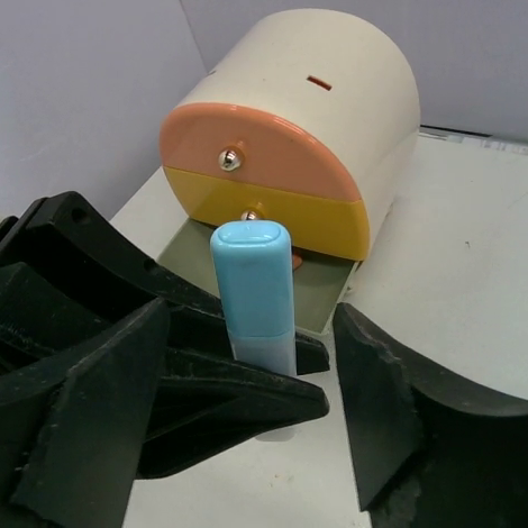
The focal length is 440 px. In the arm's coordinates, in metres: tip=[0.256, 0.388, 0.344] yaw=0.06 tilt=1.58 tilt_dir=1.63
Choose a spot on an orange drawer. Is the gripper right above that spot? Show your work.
Orange drawer: pixel (256, 157)
Spot straight below the gripper: (248, 314)
Offset right in the picture ≈ -0.033 m
Offset up in the picture ≈ 0.232 m
Picture right, in the arm's axes = (cos(yaw), sin(yaw)) = (cos(0.06), sin(0.06)) = (0.998, 0.060)
Picture up, in the arm's axes = (-sin(yaw), cos(yaw)) = (-0.060, 0.998)
Move = offset right × picture right + offset up × picture up = -0.033 × (0.998, 0.060) + 0.232 × (-0.060, 0.998) = (-0.047, 0.230) m
Goal = tip + move = (0.256, 0.388) + (-0.047, 0.230) = (0.209, 0.618) m
Length of the move = √((-0.047)² + 0.230²) = 0.235 m
Lined up (within 0.02 m)? 0.235 ≥ 0.02, so no
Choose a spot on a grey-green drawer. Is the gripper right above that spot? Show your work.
Grey-green drawer: pixel (326, 290)
Spot straight below the gripper: (248, 314)
Offset right in the picture ≈ -0.003 m
Offset up in the picture ≈ 0.216 m
Picture right, in the arm's axes = (cos(yaw), sin(yaw)) = (cos(0.06), sin(0.06)) = (0.998, 0.060)
Picture up, in the arm's axes = (-sin(yaw), cos(yaw)) = (-0.060, 0.998)
Move = offset right × picture right + offset up × picture up = -0.003 × (0.998, 0.060) + 0.216 × (-0.060, 0.998) = (-0.016, 0.215) m
Goal = tip + move = (0.256, 0.388) + (-0.016, 0.215) = (0.240, 0.603) m
Length of the move = √((-0.016)² + 0.215²) = 0.216 m
Lined up (within 0.02 m)? 0.216 ≥ 0.02, so no
